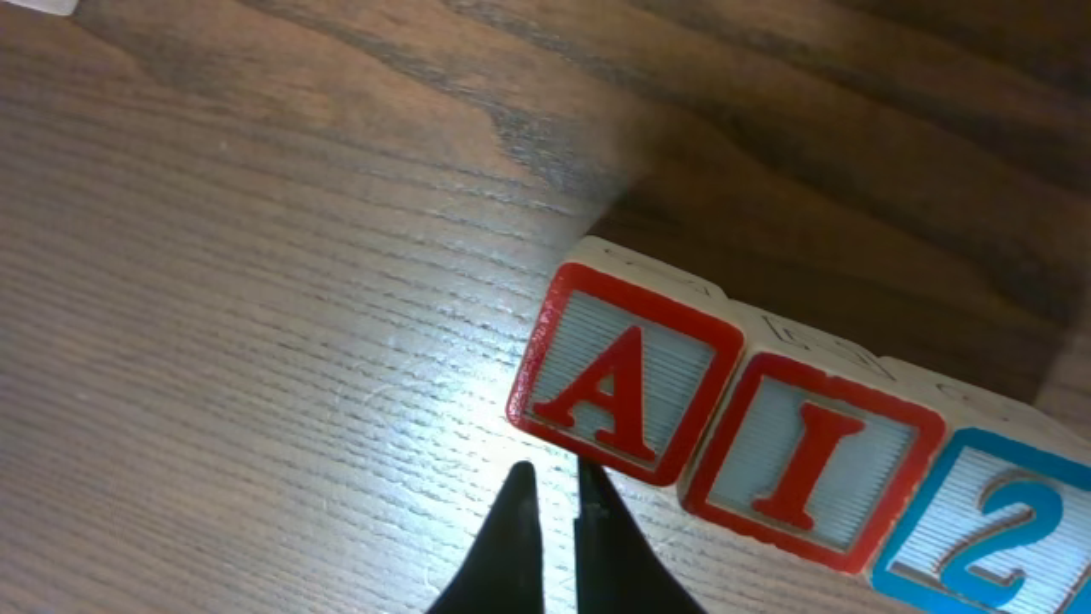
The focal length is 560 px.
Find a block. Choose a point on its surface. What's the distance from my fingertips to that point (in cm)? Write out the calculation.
Where the fingertips would meet: at (538, 507), depth ≈ 9.5 cm
Block: at (634, 348), depth ≈ 8.1 cm
Ahead = object depth - fingertip depth = 8.1 - 9.5 = -1.4 cm
Right of the fingertips ≈ 1.4 cm
Down from the fingertips ≈ -2.8 cm
Distance = sqrt(ahead^2 + right^2 + down^2) = sqrt((-1.4)^2 + 1.4^2 + (-2.8)^2) = 3.4 cm
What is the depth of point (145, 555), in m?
0.153
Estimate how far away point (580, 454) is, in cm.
8.7
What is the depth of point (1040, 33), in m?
0.088
